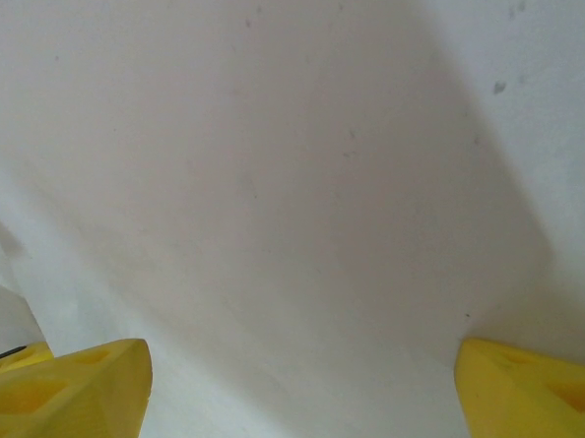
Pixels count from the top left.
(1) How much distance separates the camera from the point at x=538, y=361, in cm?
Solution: Around 7.5 cm.
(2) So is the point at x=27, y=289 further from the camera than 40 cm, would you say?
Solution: No.
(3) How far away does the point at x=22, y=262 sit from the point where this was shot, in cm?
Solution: The point at x=22, y=262 sits about 17.7 cm away.
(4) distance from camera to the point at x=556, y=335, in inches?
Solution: Somewhere near 3.1 in.
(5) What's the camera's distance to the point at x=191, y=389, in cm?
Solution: Around 15.4 cm.
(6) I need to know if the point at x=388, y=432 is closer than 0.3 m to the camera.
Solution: Yes.
